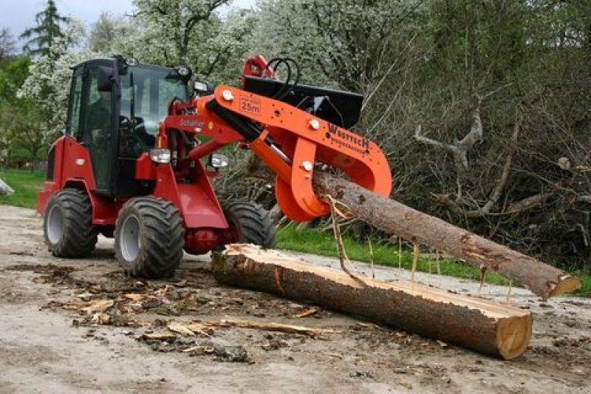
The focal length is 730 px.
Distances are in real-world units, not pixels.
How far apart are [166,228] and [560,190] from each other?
7.92 m

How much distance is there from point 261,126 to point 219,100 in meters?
0.49

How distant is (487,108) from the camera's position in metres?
14.8

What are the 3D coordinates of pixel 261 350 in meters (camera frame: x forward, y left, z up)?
(5.54, 0.26, -1.15)

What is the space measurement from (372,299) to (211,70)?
2216cm

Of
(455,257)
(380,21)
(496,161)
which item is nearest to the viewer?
(455,257)

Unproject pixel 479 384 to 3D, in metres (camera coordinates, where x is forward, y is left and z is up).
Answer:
(4.94, -1.24, -1.26)

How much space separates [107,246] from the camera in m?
12.2

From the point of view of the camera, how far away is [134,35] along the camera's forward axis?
27641mm

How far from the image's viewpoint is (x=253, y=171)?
532 inches

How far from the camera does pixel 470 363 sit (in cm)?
554

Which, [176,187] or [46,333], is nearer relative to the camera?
[46,333]

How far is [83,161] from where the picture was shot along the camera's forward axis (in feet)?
33.7

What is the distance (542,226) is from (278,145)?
25.5 feet

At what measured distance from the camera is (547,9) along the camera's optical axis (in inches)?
613

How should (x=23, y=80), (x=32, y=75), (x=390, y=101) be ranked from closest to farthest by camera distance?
(x=390, y=101)
(x=32, y=75)
(x=23, y=80)

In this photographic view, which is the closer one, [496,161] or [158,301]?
[158,301]

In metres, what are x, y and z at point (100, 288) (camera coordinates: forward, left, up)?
(7.74, 2.06, -0.97)

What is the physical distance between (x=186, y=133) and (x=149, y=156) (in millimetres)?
552

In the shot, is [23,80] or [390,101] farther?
[23,80]

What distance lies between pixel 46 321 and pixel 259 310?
1981 mm

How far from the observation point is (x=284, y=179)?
7.27m

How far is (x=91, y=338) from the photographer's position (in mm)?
5680
